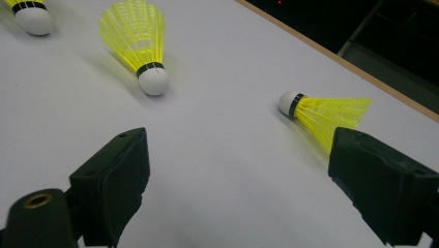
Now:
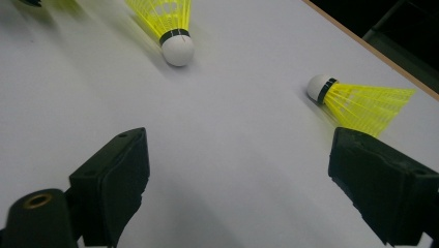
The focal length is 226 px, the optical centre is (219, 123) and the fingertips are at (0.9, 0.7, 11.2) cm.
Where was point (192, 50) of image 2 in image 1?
[166, 80]
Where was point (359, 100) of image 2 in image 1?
[324, 112]
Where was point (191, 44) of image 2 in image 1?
[165, 75]
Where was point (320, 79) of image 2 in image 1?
[289, 95]
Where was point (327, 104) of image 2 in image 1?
[299, 118]
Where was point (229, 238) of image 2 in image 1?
out of view
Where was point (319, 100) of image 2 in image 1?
[290, 115]
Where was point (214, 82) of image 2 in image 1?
[190, 107]
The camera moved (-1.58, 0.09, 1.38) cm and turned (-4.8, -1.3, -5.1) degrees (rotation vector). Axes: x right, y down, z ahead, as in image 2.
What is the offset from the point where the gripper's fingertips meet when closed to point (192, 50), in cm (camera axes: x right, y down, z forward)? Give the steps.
Same point in image 1: (166, 80)
Lens distortion: small
Corrected for the turn = (166, 80) rotated by (4.8, 1.3, 5.1) degrees = (175, 56)
Parallax in x = 175 - 192 = -17 px
Pixels from centre = 175 - 219 = -44 px
Depth = (focal length · move right - pixels from centre · move ahead) / parallax = (226 · (-1.58) - (-44) · 1.38) / (-17) = (-357.08 - (-60.72)) / (-17) = -296.36 / (-17) = 17.4 cm
Right of the camera = (x - centre x) · depth / focal length = (192 - 219) · 17.4 / 226 = -2.1 cm
Down from the camera = (y - centre y) · depth / focal length = (50 - 123) · 17.4 / 226 = -5.6 cm
From the fingertips = (right, down, depth) - fingertips = (-2.1, -5.6, 17.4) - (0.9, 0.7, 11.2) = (-3.0, -6.3, 6.2) cm
Is that point where the fingertips would close? no
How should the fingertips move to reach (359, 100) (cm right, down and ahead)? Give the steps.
Same point in image 1: (324, 112)
Lens distortion: small
Corrected for the turn = (324, 112) rotated by (4.8, 1.3, 5.1) degrees = (332, 103)
Parallax in x = 332 - 359 = -27 px
Pixels from centre = 332 - 219 = 113 px
Depth = (focal length · move right - pixels from centre · move ahead) / parallax = (226 · (-1.58) - 113 · 1.38) / (-27) = (-357.08 - 155.94) / (-27) = -513.02 / (-27) = 19.0 cm
Right of the camera = (x - centre x) · depth / focal length = (359 - 219) · 19.0 / 226 = 11.8 cm
Down from the camera = (y - centre y) · depth / focal length = (100 - 123) · 19.0 / 226 = -1.9 cm
From the fingertips = (right, down, depth) - fingertips = (11.8, -1.9, 19.0) - (0.9, 0.7, 11.2) = (10.9, -2.6, 7.8) cm
Is that point where the fingertips would close? no
